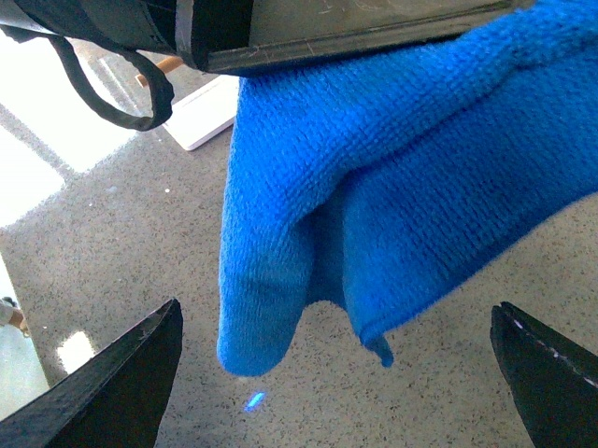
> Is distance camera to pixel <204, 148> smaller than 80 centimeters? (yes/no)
yes
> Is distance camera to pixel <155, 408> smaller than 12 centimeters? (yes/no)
yes
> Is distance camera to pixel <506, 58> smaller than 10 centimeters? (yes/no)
yes
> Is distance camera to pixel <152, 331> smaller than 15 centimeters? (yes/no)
yes
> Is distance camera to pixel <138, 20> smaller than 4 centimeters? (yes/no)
no
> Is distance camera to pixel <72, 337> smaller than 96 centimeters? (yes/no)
yes
